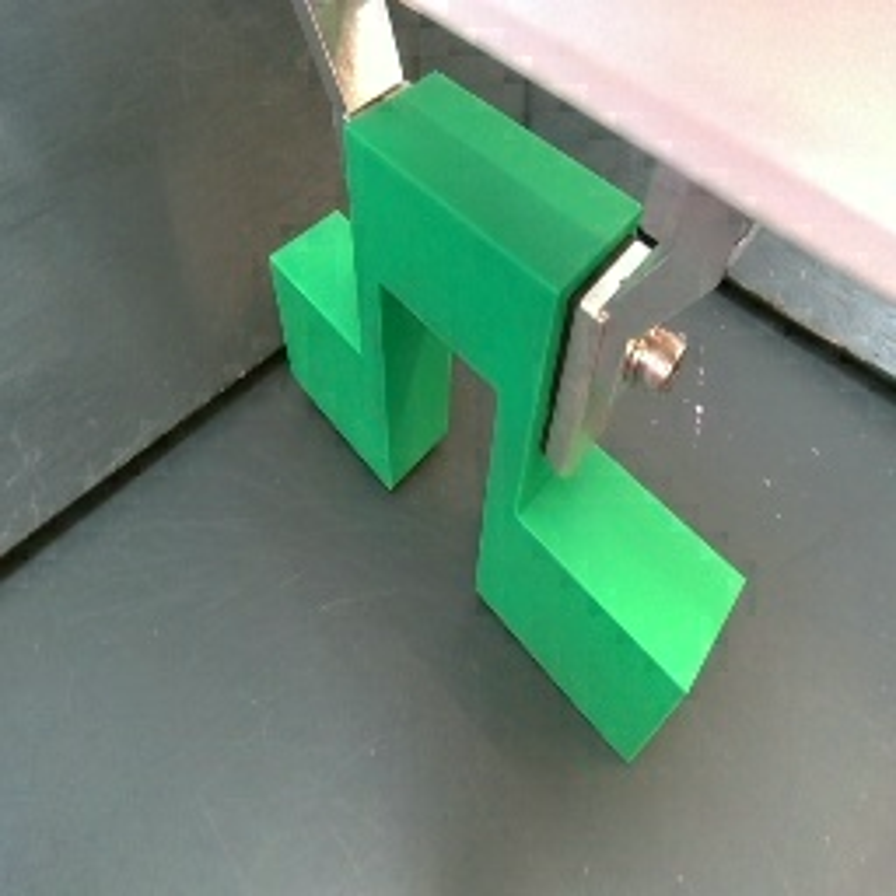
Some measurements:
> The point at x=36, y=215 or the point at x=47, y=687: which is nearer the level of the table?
The point at x=47, y=687
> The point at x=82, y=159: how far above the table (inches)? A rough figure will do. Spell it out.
Three inches
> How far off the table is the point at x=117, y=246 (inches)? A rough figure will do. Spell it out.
Two inches
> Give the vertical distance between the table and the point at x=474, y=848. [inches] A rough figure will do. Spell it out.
Zero inches
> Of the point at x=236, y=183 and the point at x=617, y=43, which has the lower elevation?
The point at x=236, y=183
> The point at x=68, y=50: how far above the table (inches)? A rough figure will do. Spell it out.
Three inches
